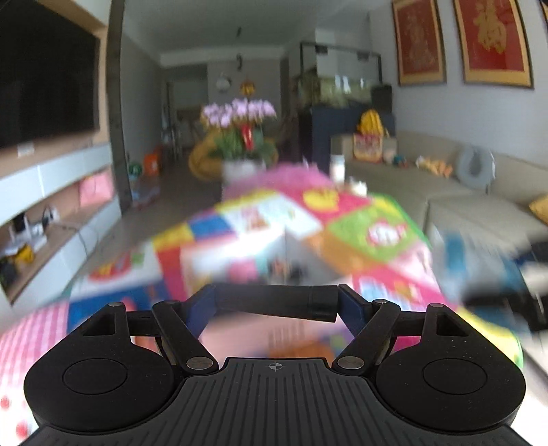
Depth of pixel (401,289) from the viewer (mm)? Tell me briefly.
Depth: 398 millimetres.
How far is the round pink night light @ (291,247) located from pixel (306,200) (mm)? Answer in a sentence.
I don't see any round pink night light in this image.
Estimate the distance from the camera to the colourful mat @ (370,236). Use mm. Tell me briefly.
577 millimetres or so.
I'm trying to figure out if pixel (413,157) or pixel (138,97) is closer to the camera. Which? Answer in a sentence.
Pixel (413,157) is closer.
